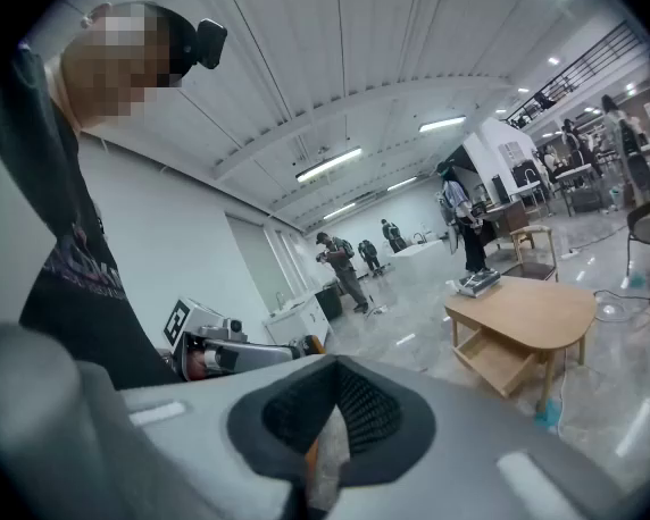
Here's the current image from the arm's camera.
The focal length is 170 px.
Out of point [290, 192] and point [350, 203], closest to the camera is point [290, 192].
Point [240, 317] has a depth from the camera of 1.69 m.
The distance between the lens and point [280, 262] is 3.81 m.
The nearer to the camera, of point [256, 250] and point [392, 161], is point [256, 250].
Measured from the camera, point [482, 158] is 3.36 m away.
